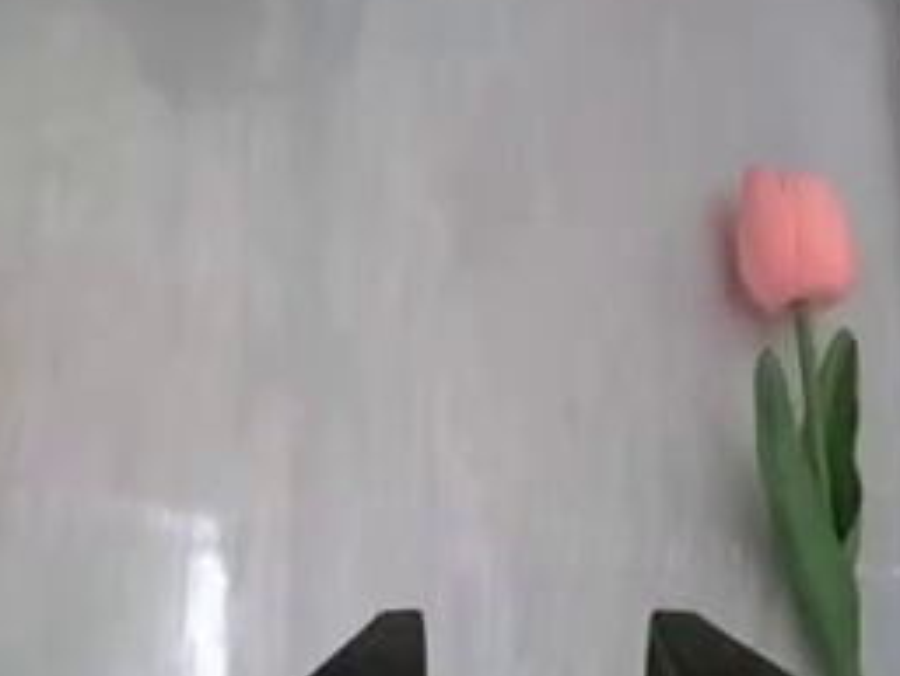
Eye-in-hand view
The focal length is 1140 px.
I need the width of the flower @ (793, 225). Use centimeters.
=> 3.5 centimeters
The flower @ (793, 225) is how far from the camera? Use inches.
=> 13.0 inches
